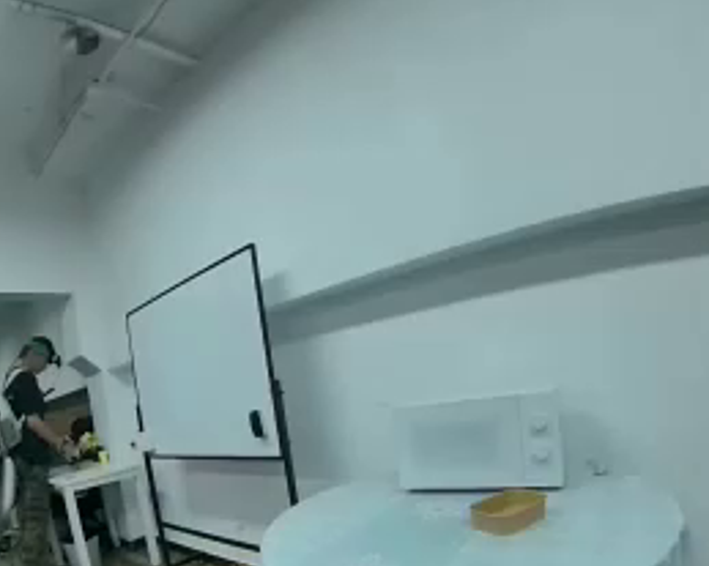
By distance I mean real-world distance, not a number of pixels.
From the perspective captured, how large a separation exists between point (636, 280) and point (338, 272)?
1.009 m

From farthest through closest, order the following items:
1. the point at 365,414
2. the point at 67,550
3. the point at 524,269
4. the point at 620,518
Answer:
the point at 67,550, the point at 365,414, the point at 524,269, the point at 620,518

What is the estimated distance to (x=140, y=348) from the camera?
215.1 cm

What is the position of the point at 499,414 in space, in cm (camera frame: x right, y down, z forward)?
(37.5, 31.5, 99.1)

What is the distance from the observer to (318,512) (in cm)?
100.0

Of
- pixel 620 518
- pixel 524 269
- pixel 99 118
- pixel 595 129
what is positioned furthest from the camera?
pixel 99 118

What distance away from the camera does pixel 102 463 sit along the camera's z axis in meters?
2.487

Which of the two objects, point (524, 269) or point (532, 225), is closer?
point (532, 225)

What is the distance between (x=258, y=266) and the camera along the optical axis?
1.686 metres

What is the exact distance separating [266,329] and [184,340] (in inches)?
22.04

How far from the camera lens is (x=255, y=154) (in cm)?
194.0

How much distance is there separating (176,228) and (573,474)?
7.261 feet

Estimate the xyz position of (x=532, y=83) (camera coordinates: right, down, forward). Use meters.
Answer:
(0.549, -0.641, 1.280)

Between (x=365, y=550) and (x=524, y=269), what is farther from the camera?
(x=524, y=269)

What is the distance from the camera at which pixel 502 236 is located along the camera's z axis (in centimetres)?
131.6

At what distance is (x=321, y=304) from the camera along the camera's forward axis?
182.8 centimetres

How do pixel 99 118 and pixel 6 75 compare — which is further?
pixel 99 118

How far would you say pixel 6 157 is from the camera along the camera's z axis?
8.686 feet

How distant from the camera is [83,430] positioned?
2997mm

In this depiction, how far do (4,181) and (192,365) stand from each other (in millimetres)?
2328

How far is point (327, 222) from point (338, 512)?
1.089 metres

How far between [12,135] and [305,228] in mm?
2627

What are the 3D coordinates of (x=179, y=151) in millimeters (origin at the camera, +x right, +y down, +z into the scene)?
(-974, -793, 2320)
